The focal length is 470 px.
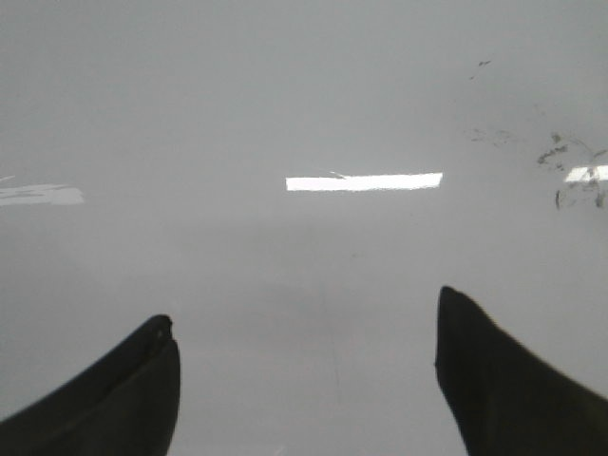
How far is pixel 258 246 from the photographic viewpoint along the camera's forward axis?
1.223 ft

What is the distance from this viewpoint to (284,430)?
1.255ft

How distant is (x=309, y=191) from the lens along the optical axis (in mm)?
369

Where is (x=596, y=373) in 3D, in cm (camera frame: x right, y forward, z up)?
(23.0, 36.8, -12.2)

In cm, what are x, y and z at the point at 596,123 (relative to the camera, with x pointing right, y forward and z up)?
(22.3, 35.7, 7.0)

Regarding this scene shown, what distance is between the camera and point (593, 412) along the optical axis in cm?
6.9

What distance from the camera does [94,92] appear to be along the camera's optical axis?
0.371m

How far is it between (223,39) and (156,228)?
0.157 m

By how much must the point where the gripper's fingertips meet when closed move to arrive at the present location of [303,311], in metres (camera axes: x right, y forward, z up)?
(-0.001, 0.258, -0.043)

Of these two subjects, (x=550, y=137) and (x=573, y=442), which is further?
(x=550, y=137)

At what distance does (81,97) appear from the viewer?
372 mm

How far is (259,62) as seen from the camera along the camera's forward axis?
36.4cm

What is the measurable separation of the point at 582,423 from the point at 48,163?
1.311 ft

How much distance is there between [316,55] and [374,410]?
0.932ft

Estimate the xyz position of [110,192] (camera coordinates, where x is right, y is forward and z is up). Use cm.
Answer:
(-15.2, 37.5, 2.0)

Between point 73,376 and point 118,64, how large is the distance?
25.6 centimetres

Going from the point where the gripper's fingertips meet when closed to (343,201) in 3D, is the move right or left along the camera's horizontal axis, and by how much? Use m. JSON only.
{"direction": "right", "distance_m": 0.030}

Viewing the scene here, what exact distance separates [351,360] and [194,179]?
0.192 meters

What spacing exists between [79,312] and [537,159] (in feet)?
1.251

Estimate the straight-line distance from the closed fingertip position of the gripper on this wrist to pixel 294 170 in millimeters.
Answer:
261

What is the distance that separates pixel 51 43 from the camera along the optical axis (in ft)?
1.215

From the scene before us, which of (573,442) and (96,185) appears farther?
(96,185)

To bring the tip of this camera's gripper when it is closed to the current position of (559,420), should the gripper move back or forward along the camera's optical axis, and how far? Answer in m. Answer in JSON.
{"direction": "back", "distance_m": 0.048}

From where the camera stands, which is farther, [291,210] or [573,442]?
[291,210]

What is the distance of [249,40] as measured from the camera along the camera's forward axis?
363 mm
